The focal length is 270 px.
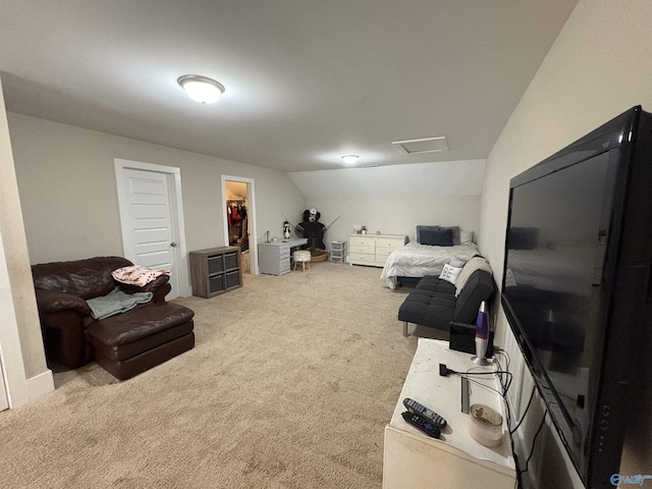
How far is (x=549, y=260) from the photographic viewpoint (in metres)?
0.89

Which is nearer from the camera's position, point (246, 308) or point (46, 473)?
point (46, 473)

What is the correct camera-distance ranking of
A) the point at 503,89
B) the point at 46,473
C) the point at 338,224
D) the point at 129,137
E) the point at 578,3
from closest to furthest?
the point at 578,3
the point at 46,473
the point at 503,89
the point at 129,137
the point at 338,224

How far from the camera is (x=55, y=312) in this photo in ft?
7.10

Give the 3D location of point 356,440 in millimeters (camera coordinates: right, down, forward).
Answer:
(184, 1200, 1661)

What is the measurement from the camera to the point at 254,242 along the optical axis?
5703 mm

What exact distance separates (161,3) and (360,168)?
482 cm

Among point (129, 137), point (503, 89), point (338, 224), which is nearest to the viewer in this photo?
point (503, 89)

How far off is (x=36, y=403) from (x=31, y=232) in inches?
66.9

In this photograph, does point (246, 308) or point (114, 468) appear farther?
point (246, 308)

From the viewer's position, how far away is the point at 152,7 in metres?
1.21

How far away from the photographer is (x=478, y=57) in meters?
1.60

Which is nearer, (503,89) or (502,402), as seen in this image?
(502,402)

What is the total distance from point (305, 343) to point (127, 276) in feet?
6.79

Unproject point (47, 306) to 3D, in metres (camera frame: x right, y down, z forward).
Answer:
(-2.19, 0.48, 2.13)

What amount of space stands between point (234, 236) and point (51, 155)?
15.8 ft

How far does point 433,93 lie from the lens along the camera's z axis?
2.09 meters

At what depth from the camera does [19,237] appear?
6.25 feet

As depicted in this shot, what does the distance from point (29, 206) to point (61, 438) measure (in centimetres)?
229

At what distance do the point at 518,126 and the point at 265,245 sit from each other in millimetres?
4615

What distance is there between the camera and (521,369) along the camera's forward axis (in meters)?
1.67

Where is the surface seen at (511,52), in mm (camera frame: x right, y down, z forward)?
(1051, -1085, 1534)

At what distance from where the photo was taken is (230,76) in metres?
1.83
